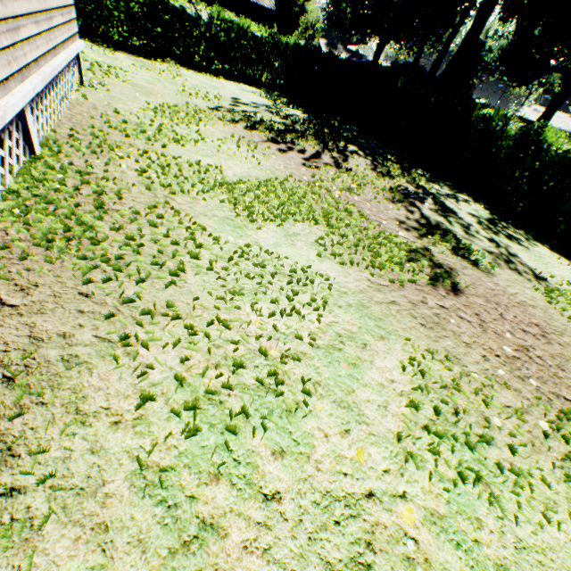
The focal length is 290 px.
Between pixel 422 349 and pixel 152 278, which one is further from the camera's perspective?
pixel 422 349

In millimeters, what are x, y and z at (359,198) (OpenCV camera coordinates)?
(1638, -1935, 6352)

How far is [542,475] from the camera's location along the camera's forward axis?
252 cm

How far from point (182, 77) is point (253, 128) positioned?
211 inches

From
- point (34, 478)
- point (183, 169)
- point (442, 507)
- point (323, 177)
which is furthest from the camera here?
point (323, 177)

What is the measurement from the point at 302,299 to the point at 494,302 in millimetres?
3235

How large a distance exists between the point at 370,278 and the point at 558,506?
2778 mm

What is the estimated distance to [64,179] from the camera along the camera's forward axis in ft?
12.4

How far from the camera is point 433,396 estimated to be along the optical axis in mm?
2873

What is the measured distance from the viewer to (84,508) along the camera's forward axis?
1.59 m

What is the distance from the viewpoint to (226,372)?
2.38m

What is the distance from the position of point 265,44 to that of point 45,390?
18659mm

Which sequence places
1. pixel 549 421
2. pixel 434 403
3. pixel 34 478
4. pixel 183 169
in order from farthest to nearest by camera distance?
1. pixel 183 169
2. pixel 549 421
3. pixel 434 403
4. pixel 34 478

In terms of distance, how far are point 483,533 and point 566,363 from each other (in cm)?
296

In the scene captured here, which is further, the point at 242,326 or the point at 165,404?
the point at 242,326

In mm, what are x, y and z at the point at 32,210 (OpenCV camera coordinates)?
(-2867, -855, 3236)

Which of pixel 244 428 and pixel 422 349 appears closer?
pixel 244 428

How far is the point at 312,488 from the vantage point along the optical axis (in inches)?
77.1

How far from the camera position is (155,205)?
397cm

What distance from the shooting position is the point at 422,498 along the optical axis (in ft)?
7.00

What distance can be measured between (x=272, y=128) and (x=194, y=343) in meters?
8.29

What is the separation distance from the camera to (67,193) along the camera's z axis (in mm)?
3625

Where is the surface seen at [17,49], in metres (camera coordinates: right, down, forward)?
(-3.32, -2.92, 3.54)
